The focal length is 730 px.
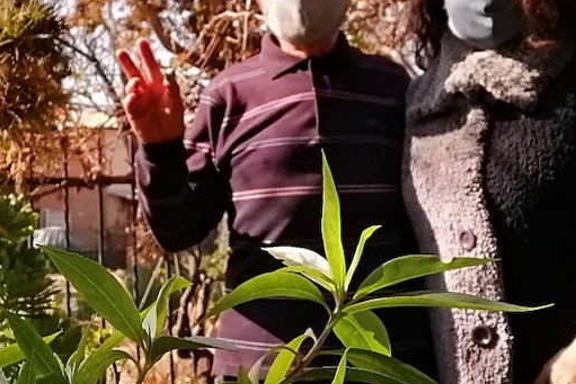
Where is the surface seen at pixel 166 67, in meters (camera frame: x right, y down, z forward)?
(-0.29, -0.30, 1.74)

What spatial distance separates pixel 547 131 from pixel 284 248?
56 centimetres

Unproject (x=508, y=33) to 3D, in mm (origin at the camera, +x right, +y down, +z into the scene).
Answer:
(256, -184, 838)

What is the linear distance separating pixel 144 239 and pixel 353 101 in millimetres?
1042

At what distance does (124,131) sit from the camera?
1655mm

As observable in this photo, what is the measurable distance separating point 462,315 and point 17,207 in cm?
48

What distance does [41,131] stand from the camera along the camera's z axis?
3.92 ft

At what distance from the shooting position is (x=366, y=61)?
99 centimetres

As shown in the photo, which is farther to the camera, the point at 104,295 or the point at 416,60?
the point at 416,60

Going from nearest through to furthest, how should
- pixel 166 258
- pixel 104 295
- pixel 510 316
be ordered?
1. pixel 104 295
2. pixel 510 316
3. pixel 166 258

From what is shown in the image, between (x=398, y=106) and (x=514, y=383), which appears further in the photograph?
(x=398, y=106)

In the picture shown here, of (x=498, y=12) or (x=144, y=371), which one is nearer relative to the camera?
(x=144, y=371)

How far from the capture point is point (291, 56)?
971 mm

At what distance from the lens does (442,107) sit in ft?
2.77

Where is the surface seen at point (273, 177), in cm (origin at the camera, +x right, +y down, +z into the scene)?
(-2, -2, 90)

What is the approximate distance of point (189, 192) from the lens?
95 centimetres

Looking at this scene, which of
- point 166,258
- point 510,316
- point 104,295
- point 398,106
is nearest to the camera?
point 104,295

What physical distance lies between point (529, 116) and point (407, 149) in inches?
6.0

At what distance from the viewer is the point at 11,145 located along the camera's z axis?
3.84 feet

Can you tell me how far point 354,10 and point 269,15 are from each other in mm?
650

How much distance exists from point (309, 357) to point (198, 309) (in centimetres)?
173

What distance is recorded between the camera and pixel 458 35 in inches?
34.4

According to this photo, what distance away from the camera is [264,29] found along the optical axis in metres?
1.62
